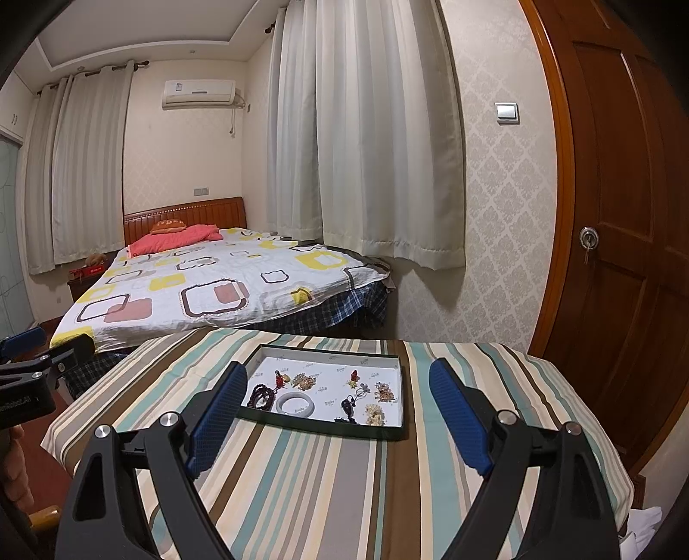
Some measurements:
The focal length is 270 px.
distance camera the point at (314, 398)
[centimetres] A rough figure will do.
Around 48cm
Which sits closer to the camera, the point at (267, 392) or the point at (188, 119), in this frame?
The point at (267, 392)
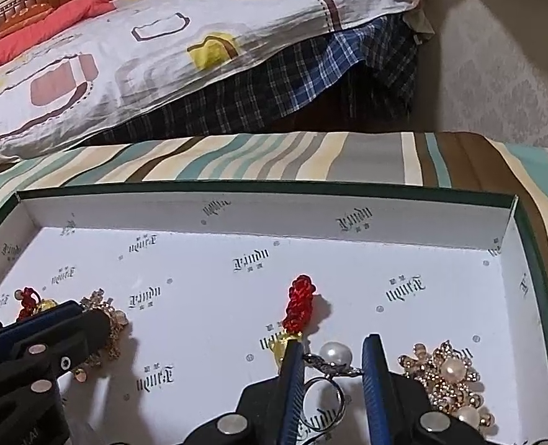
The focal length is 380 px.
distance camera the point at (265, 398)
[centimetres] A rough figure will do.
Around 9cm
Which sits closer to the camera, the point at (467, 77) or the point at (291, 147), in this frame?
The point at (291, 147)
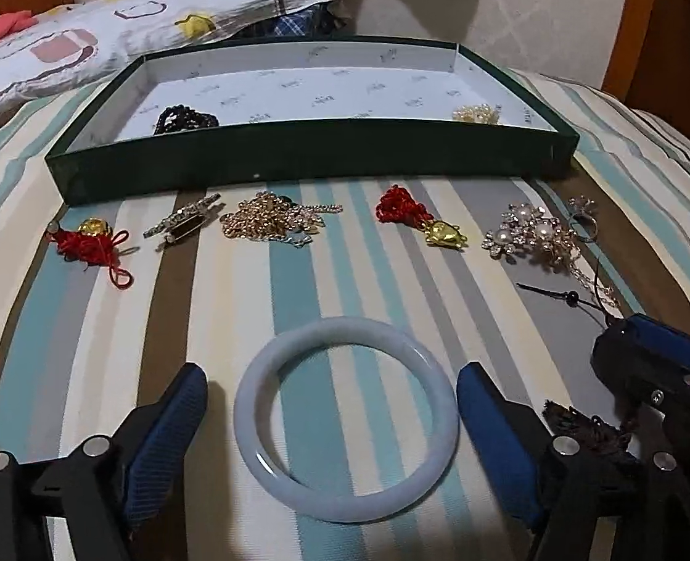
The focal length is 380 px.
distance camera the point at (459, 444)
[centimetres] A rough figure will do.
Around 11cm
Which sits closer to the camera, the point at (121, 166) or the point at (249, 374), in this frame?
The point at (249, 374)
